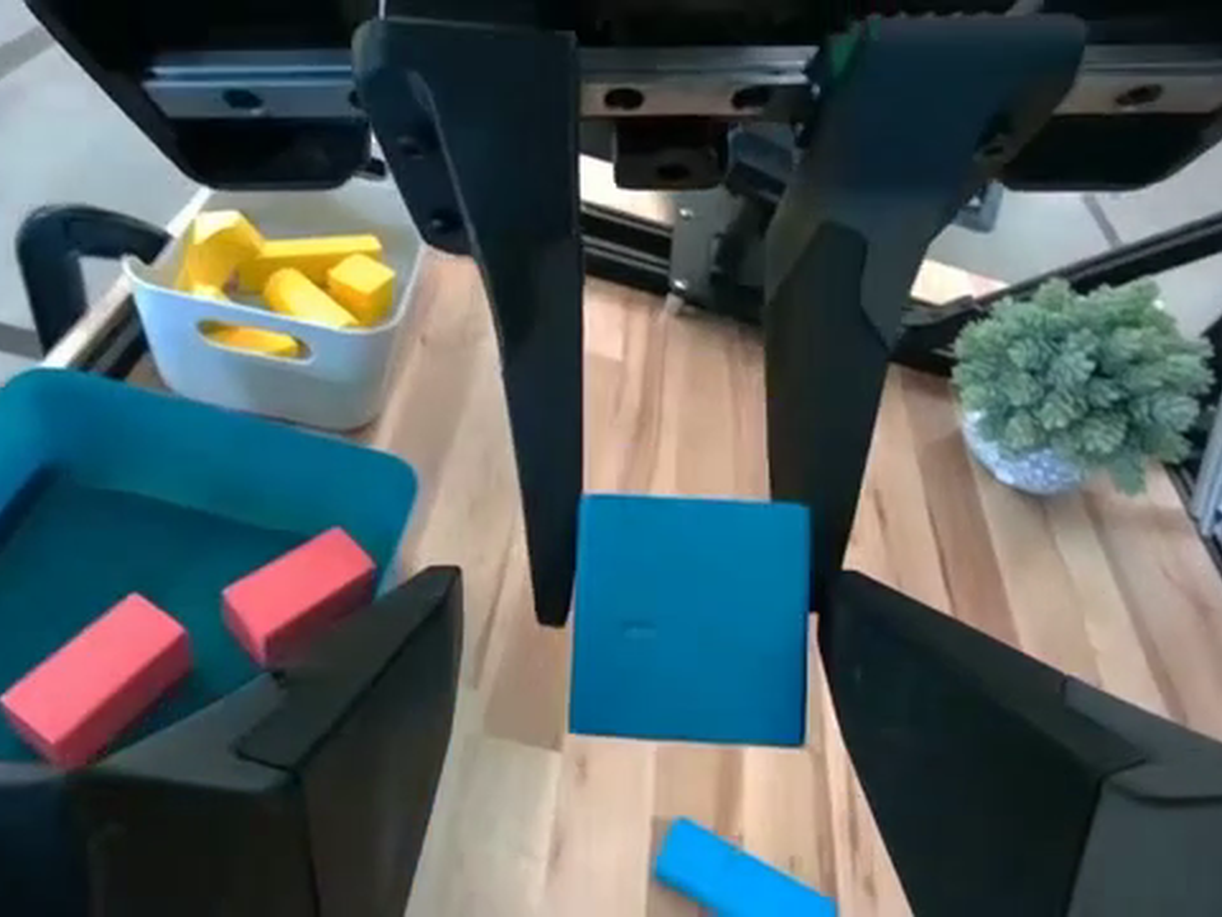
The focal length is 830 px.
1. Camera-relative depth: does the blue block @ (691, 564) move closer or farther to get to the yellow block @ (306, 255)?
farther
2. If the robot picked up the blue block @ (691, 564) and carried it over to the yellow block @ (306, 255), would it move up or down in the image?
up
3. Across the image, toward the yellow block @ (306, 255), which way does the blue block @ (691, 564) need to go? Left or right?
left
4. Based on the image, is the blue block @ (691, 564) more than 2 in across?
No.
